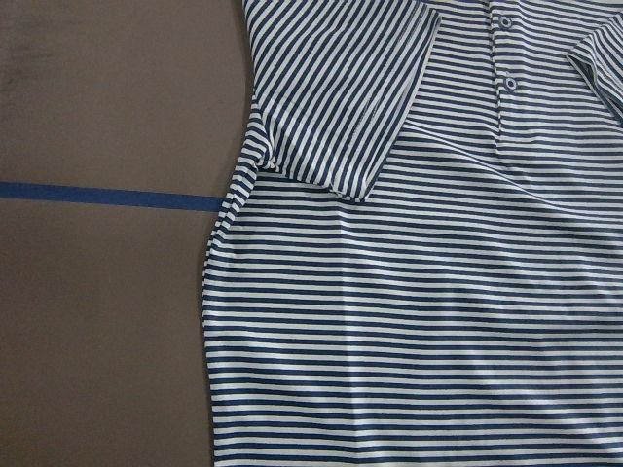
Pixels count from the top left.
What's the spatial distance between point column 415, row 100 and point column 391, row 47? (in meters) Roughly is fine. ~0.04 meters
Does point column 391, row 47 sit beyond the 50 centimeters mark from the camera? nope
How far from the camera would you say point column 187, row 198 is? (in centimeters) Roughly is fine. ~29 centimeters
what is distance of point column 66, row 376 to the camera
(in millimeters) ~257 millimeters
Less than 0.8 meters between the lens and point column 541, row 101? yep
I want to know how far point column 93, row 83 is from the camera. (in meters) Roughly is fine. ~0.30 meters
